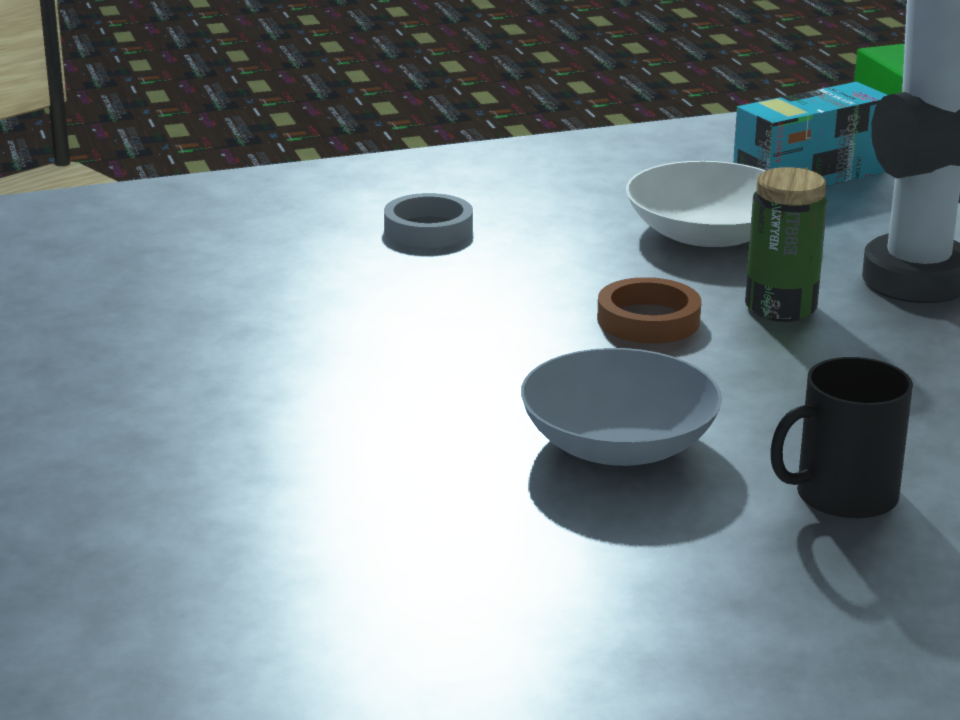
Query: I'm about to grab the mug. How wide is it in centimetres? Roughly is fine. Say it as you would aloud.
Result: Eleven centimetres.
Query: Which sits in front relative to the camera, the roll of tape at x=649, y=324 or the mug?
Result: The mug.
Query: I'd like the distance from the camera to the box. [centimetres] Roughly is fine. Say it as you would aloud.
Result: Two hundred sixteen centimetres.
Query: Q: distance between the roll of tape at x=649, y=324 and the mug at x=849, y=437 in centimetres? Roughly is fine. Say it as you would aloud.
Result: Thirty-five centimetres.
